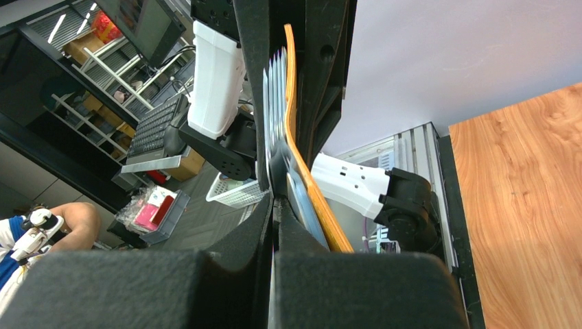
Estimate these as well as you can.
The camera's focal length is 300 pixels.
depth from camera for the spot at pixel (256, 83)
0.17 m

What's nearer the camera in this picture, the spot at pixel (374, 52) or the spot at pixel (167, 89)?
The spot at pixel (374, 52)

Is the gap between the camera and the spot at pixel (38, 132) smaller than 2 m?
No

What's the straight distance from the spot at pixel (256, 83) over to the spot at pixel (374, 52)?
0.51 m

Distance from camera to the spot at pixel (106, 76) minus distance to the spot at pixel (455, 119): what is it?
3.28 m

Say the depth of the spot at pixel (86, 50).
3.70 m

